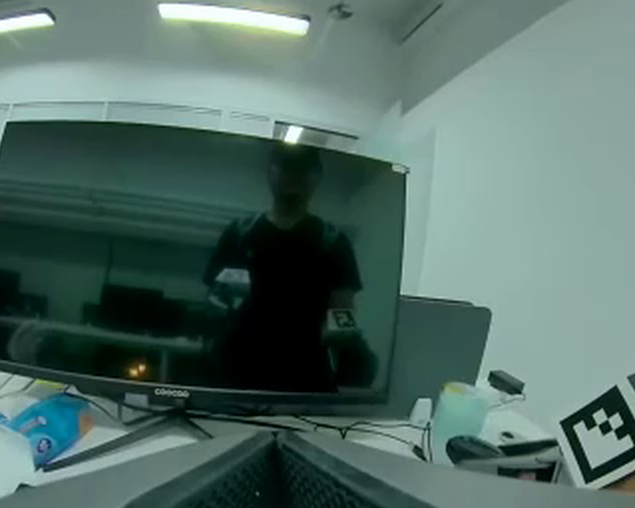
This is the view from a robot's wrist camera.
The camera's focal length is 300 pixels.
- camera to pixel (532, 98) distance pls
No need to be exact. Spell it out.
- one hundred sixty-six centimetres
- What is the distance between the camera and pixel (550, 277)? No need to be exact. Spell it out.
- one hundred forty-seven centimetres
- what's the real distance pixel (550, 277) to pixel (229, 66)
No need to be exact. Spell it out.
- three hundred sixty-nine centimetres
